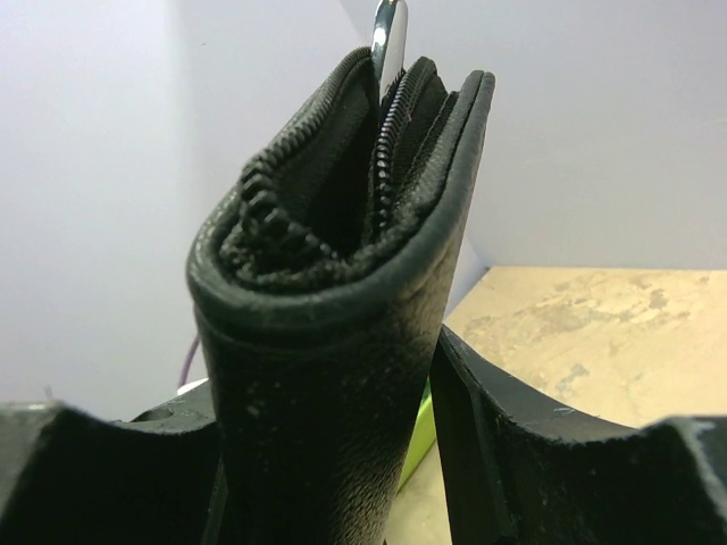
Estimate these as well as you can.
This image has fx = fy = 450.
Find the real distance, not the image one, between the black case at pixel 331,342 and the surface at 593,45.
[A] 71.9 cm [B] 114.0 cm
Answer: A
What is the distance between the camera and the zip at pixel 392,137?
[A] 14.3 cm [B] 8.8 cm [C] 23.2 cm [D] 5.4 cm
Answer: B
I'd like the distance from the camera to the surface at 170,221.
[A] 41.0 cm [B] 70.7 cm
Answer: B
